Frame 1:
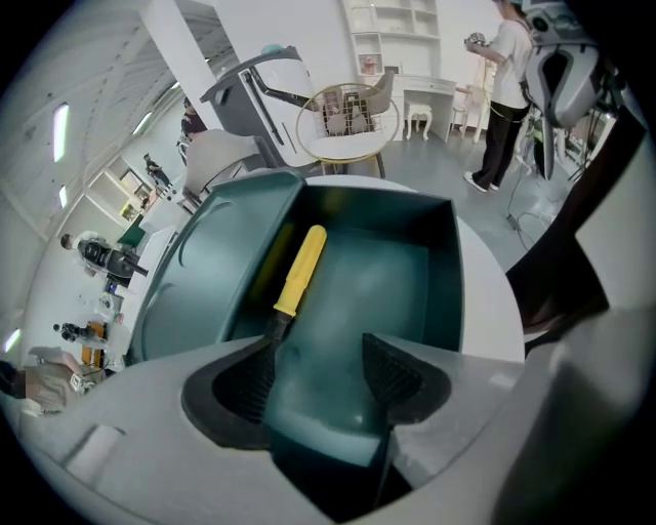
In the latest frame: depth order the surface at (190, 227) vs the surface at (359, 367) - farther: surface at (190, 227)
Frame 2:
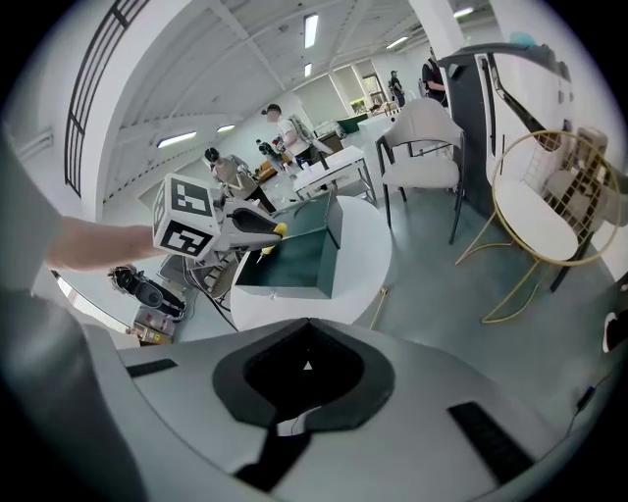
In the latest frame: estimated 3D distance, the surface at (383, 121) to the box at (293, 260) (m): 4.18
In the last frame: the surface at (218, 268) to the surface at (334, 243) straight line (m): 1.48
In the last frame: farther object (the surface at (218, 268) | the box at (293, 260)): surface at (218, 268)
